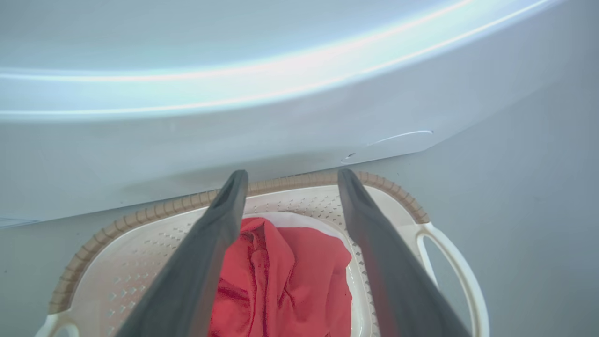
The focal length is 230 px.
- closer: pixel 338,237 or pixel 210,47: Pixel 210,47.
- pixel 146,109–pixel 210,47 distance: 2.2 in.
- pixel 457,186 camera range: 16.4 in.
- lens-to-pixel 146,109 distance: 5.3 in.
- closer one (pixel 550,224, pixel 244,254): Pixel 244,254.
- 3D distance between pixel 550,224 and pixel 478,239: 6.7 in.
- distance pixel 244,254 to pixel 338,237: 5.1 in.
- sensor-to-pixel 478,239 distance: 15.0 in.
